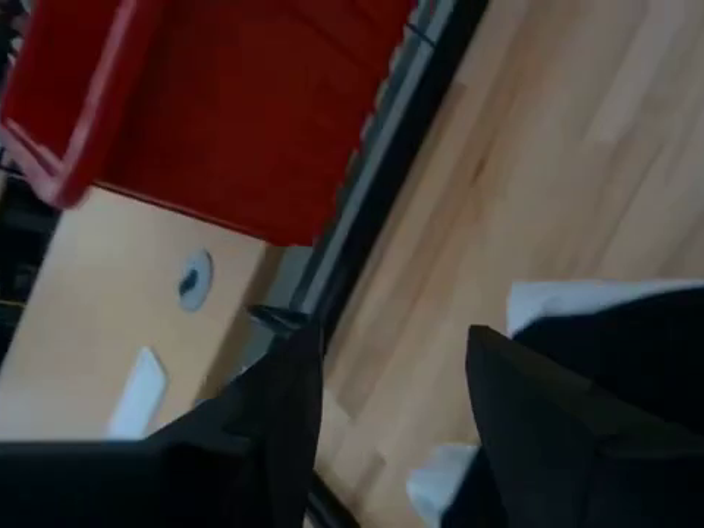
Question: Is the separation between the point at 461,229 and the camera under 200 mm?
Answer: No.

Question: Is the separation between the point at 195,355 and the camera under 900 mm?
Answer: Yes.

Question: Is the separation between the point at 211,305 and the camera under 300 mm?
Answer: No.

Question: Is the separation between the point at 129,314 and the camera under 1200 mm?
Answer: Yes.

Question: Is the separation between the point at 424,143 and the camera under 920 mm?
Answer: Yes.

